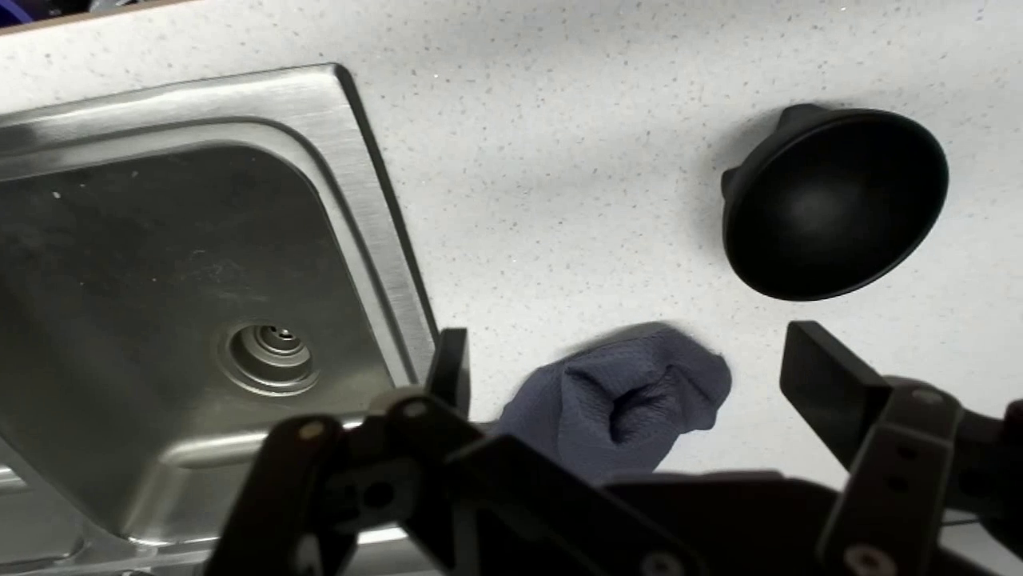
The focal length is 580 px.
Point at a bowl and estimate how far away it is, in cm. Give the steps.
Location: (834, 204)
Opposite edges: (724, 202), (945, 202)
Apparent size = 945 - 724 = 221 px
Real size ≈ 12.6 cm
Depth = focal length × real size / apparent size = 580 × 12.6 / 221 = 33.1 cm
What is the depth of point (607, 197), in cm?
39.0
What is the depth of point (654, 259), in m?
0.421
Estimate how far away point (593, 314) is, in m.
0.450
